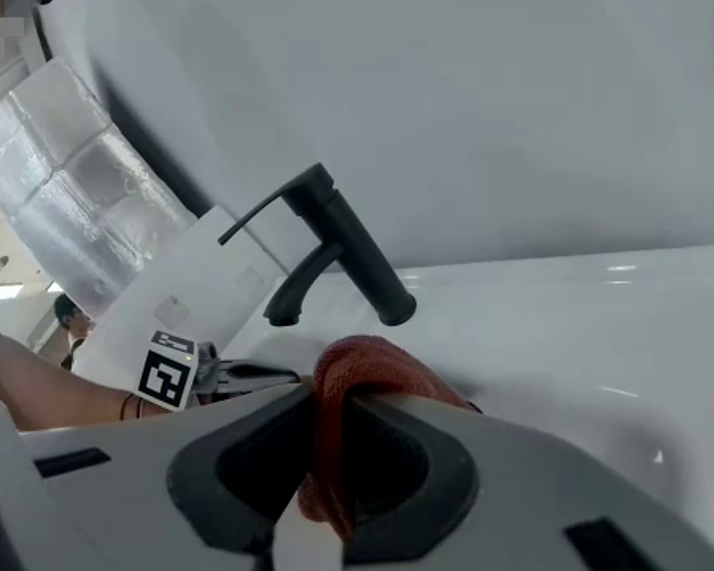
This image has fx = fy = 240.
* **depth of the red cloth at pixel (366, 369):** 11cm
* **the spot at pixel (196, 240) rearward offset from the spot at pixel (288, 86):** 25cm
* **est. distance the red cloth at pixel (366, 369) to the spot at pixel (196, 240):** 52cm
* **line length the spot at pixel (436, 315) to the spot at pixel (288, 86):** 30cm
* **the spot at pixel (296, 398) camera depth:** 9cm
